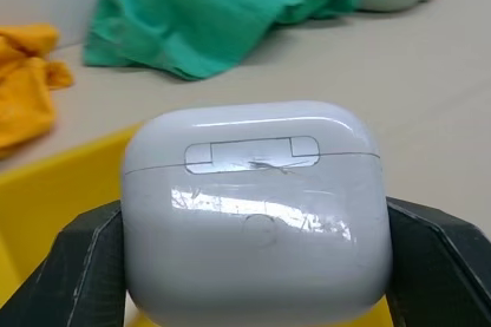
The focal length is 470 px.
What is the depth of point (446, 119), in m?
0.38
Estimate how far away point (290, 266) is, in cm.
8.3
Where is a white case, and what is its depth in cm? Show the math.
Position in the image: (256, 222)
Edges: (124, 226), (387, 208)
Size in pixels = sqrt((387 - 124)^2 + (226 - 208)^2) = 264 px
Actual size ≈ 5.0 cm
Depth = focal length * actual size / size in pixels = 470 * 5.0 / 264 = 8.9 cm
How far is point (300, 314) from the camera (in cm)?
8.5
